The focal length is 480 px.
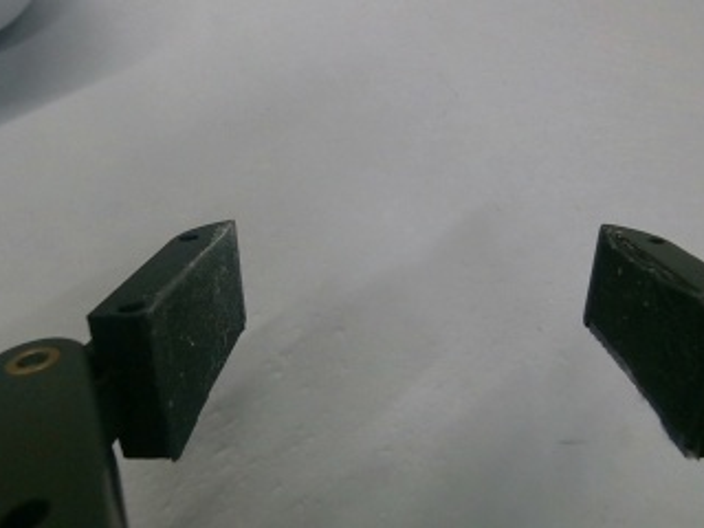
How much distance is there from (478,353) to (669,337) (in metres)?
0.057

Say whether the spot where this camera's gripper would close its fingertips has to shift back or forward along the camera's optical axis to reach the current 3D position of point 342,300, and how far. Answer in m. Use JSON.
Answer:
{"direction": "forward", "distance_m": 0.022}

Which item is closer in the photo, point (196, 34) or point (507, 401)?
point (507, 401)

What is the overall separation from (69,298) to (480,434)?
11.3 cm

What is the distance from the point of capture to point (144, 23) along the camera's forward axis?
166mm

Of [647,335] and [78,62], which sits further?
[78,62]

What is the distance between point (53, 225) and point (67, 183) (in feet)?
0.044

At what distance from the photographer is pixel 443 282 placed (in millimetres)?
137

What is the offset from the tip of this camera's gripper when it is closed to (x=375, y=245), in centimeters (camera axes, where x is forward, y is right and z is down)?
(2.9, -1.1, -0.7)

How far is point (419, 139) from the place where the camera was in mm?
155

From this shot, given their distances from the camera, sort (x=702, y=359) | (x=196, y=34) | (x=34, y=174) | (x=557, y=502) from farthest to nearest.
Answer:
(x=196, y=34) → (x=34, y=174) → (x=557, y=502) → (x=702, y=359)

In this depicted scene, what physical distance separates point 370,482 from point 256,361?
0.137 feet

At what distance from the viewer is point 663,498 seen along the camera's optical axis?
0.117m

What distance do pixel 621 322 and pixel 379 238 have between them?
7.0cm

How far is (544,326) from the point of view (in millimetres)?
133

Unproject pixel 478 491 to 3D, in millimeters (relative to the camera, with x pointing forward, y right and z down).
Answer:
(116, 31, 56)

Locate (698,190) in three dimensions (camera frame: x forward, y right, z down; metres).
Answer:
(0.156, 0.120, -0.025)

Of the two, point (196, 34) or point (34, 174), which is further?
point (196, 34)

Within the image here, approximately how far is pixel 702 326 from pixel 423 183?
3.62 inches

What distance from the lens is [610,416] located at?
4.91 inches

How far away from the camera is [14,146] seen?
0.146 metres

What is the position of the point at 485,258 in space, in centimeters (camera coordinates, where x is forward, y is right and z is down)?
(14.0, 4.0, -0.2)

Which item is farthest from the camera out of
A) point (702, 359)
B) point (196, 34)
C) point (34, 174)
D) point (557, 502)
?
point (196, 34)

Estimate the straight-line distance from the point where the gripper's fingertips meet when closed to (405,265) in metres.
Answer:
0.028

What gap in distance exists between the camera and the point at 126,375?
0.244ft

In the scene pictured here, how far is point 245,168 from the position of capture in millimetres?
147

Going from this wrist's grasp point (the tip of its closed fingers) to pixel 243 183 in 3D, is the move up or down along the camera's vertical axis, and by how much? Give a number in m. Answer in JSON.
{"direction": "up", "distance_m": 0.026}
